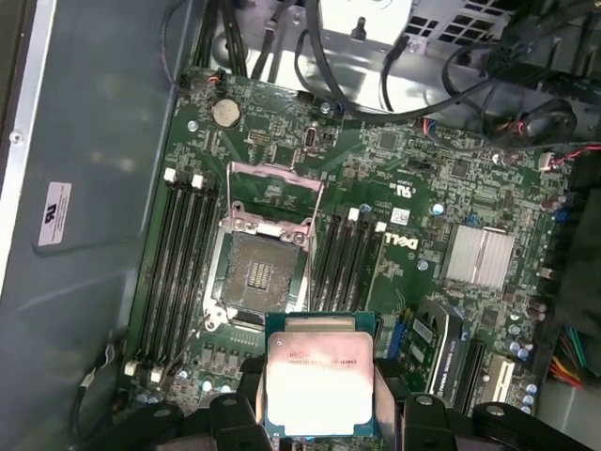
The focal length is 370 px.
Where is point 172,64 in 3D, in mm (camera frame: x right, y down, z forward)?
(-92, -119, 264)

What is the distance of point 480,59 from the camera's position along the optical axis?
0.960 feet

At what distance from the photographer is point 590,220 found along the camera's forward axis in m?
0.251

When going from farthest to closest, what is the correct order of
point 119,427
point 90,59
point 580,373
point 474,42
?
point 474,42 > point 580,373 > point 90,59 > point 119,427

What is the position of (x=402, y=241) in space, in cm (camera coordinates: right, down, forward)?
(7.9, 0.8, 28.7)

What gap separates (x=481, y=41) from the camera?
271 millimetres

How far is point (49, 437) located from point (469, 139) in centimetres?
34.5

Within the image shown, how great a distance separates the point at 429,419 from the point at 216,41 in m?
0.297

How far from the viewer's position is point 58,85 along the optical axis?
6.12 inches

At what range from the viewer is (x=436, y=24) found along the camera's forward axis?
10.42 inches

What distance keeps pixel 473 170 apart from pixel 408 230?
68 millimetres

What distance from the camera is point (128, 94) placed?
214mm

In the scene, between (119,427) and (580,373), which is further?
(580,373)

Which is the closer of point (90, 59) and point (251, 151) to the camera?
point (90, 59)

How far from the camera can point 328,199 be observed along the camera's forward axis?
0.285m

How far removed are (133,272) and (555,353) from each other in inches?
12.58

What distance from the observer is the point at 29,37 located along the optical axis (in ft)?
0.443

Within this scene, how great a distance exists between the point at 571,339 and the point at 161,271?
11.99 inches

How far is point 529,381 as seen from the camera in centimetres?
28.9

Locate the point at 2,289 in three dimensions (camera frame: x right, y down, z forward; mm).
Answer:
(-123, 25, 151)

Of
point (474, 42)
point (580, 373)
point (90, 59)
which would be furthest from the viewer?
point (474, 42)

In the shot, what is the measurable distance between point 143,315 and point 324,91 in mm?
225

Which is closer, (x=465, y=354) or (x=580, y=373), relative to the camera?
(x=580, y=373)
